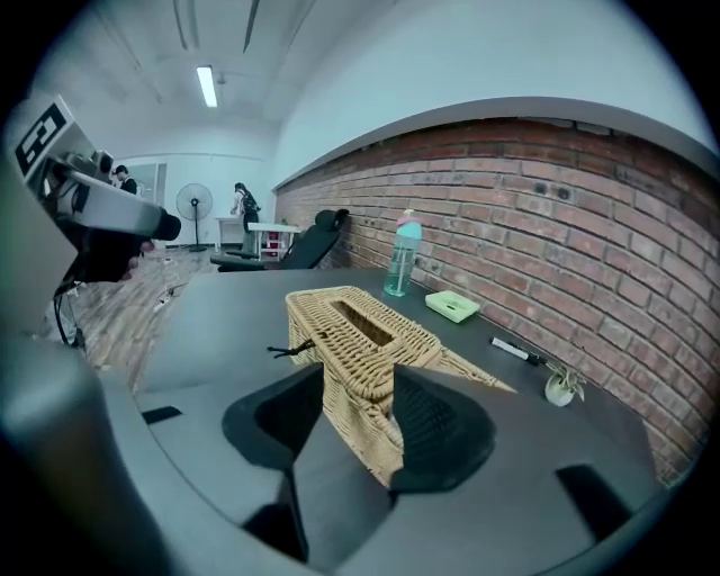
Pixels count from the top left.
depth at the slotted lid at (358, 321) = 0.23m.
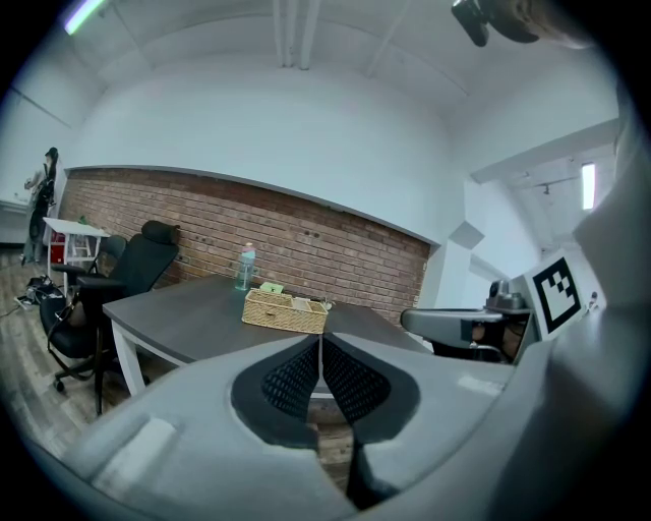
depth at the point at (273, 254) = 1.06m.
